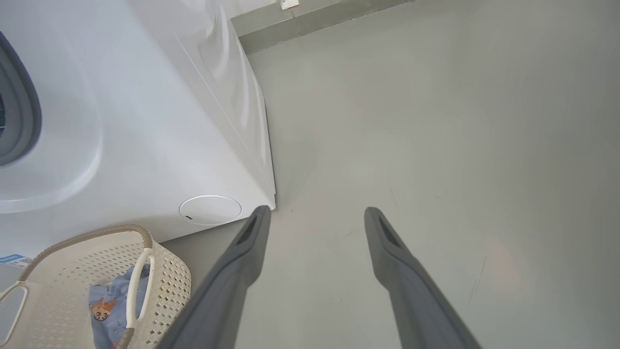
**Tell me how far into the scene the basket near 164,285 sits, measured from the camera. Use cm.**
35.8 cm.

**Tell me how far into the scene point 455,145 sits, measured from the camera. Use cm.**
47.3 cm.

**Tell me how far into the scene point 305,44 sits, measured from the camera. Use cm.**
84.4 cm.

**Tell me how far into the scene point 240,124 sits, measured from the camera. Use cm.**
39.4 cm.

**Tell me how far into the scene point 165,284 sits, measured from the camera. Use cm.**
36.2 cm.

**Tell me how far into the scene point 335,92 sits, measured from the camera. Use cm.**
66.1 cm.

